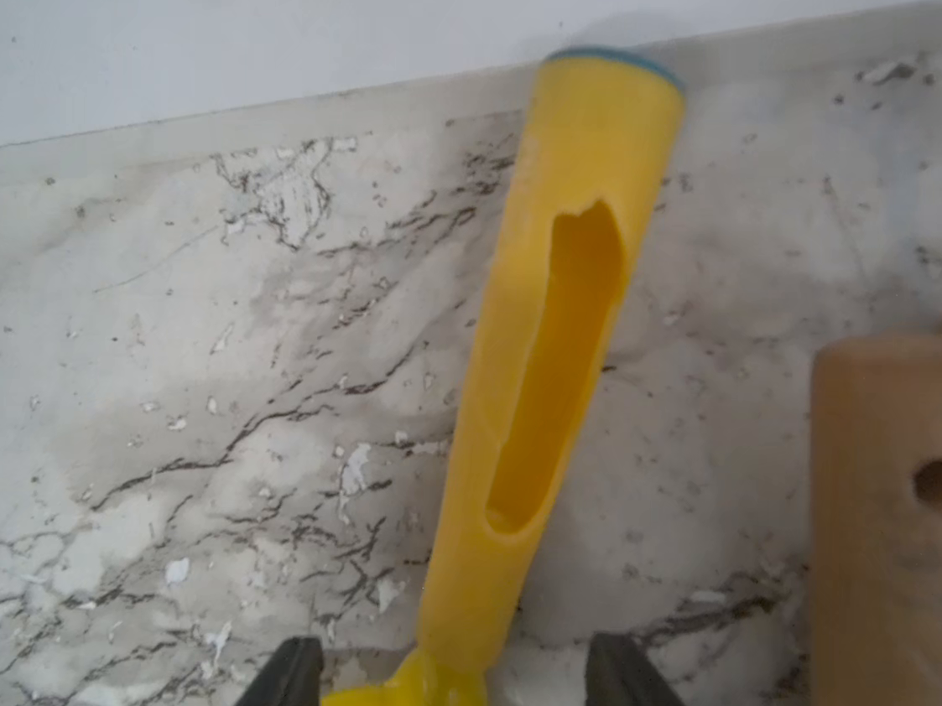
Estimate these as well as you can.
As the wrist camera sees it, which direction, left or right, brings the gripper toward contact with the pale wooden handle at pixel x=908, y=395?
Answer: Right.
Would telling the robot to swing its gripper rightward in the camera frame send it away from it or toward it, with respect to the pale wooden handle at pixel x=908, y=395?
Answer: Toward it.
